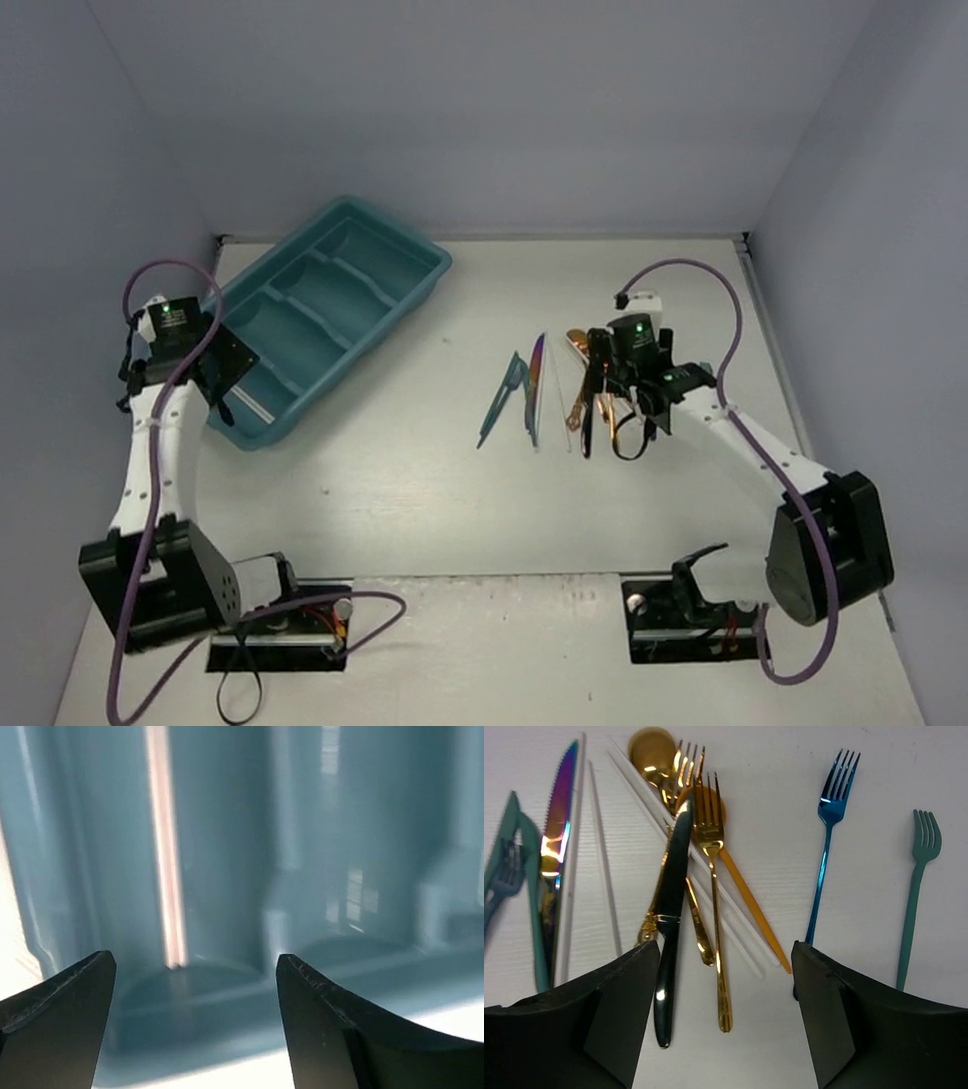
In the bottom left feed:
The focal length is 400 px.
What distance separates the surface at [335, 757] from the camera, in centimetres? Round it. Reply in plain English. The estimated depth of the surface at [335, 757] from the camera is 29 centimeters.
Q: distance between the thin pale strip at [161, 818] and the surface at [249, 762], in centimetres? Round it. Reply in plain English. Straight-line distance, the thin pale strip at [161, 818] to the surface at [249, 762]: 7 centimeters.
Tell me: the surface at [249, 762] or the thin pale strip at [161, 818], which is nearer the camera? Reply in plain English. Comparing how far the surface at [249, 762] and the thin pale strip at [161, 818] are from the camera, the nearer is the surface at [249, 762].
